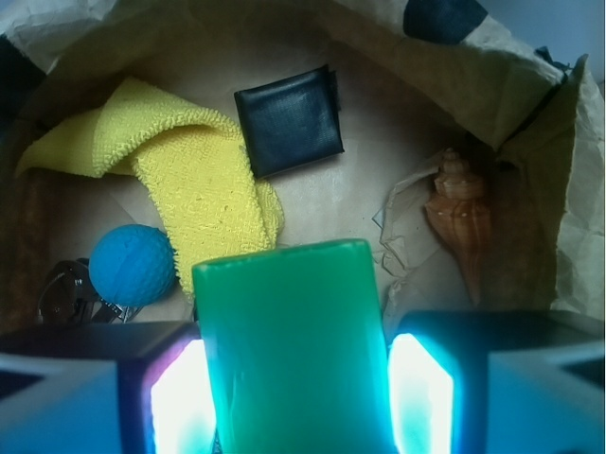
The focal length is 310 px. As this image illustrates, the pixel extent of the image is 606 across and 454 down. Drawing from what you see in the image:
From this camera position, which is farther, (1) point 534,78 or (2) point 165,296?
(2) point 165,296

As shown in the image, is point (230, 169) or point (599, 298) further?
point (230, 169)

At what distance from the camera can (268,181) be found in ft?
0.574

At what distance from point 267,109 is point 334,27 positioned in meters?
0.044

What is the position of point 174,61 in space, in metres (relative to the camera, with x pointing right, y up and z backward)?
(-0.054, 0.081, -0.145)

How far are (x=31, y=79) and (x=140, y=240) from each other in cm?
7.3

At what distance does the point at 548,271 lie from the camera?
7.7 centimetres

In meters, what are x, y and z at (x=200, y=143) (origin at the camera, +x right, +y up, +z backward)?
(-0.044, 0.044, -0.156)

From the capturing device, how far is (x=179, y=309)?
176mm

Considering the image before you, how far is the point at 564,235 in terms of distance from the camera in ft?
0.227

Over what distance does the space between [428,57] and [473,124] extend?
0.101 feet

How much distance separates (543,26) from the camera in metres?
0.172

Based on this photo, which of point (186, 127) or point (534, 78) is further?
point (186, 127)

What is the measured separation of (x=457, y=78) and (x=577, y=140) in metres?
0.049

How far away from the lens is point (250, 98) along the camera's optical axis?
0.470 ft

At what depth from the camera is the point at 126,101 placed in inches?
5.44

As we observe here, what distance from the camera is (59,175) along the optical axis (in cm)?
16.6

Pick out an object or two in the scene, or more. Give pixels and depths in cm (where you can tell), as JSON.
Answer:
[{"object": "shell", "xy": [459, 203], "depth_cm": 14.7}, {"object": "yellow cloth", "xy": [204, 180], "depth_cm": 14.7}, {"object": "green block", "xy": [294, 349]}, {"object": "black wallet", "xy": [290, 118], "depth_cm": 14.7}, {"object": "blue ball", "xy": [133, 266], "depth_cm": 13.5}, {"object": "brown paper bag", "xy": [531, 104], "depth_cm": 7.8}]
